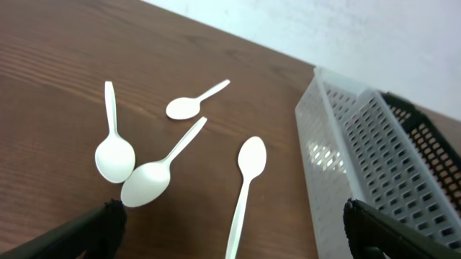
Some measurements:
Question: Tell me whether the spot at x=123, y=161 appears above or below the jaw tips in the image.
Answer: above

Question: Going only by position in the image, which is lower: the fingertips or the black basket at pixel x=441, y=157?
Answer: the fingertips

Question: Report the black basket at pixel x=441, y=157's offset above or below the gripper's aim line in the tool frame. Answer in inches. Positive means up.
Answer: -5.4

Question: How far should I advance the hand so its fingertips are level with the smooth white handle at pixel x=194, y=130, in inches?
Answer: 8.4

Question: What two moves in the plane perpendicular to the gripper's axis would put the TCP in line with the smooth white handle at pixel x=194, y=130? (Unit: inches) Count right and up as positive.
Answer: (-2.0, -2.7)

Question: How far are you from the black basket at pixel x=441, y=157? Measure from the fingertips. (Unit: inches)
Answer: 17.5

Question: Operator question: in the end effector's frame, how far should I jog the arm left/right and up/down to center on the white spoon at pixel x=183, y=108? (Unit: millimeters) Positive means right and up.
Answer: (-69, -47)

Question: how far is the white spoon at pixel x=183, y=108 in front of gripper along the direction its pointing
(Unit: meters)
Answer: 0.241

